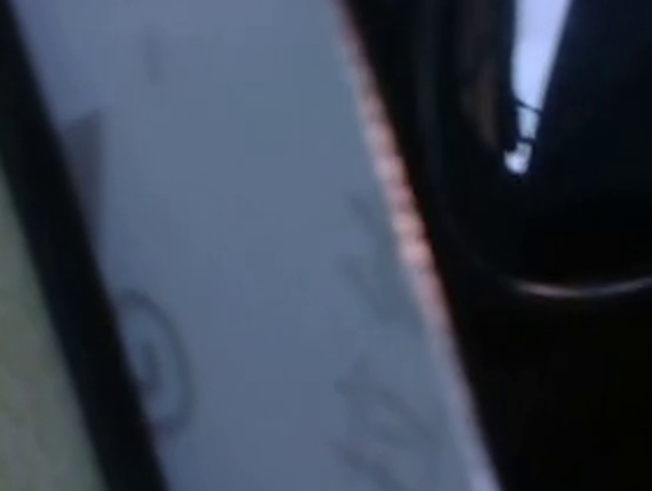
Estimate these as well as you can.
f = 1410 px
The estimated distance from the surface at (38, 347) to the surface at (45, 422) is 0.006 m.
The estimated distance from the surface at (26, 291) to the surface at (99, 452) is 0.014 m.
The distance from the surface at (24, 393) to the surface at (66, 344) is 0.005 m.
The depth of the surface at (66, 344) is 0.109 m.
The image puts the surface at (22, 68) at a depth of 0.107 m.
